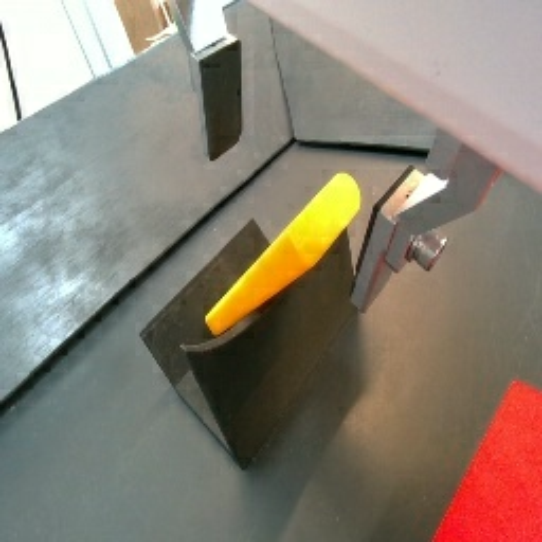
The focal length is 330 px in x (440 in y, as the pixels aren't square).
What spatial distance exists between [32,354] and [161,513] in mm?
207

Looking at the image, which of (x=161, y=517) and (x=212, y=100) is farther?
(x=161, y=517)

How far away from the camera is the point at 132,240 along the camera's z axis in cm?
36.9

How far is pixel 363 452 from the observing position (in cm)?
17.5

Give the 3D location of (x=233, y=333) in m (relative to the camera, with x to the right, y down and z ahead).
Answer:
(-0.016, 0.023, 0.168)

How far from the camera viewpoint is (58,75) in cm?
47.1

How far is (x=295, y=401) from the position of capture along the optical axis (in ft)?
0.683

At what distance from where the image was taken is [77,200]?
1.202 feet

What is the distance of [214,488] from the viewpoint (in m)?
0.189

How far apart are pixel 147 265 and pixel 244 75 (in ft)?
0.845

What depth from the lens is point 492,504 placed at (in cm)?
10.0

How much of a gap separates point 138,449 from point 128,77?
360 mm

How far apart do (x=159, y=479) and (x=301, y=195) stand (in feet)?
0.847

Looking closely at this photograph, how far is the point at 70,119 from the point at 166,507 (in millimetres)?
357

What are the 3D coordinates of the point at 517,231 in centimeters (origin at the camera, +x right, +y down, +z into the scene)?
(18.1, -2.2, 23.6)

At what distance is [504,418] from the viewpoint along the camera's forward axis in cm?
11.4

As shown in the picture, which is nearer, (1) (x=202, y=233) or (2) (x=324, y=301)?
(2) (x=324, y=301)

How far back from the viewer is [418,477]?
15.8 centimetres

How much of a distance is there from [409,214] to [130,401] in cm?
23.2

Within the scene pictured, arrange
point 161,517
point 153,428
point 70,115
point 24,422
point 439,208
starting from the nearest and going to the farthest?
1. point 439,208
2. point 161,517
3. point 153,428
4. point 24,422
5. point 70,115

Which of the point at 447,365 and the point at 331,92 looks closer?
the point at 447,365

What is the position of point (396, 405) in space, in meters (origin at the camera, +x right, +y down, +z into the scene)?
(0.074, 0.056, 0.184)

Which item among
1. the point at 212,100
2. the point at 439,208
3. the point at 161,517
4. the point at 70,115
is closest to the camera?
the point at 439,208
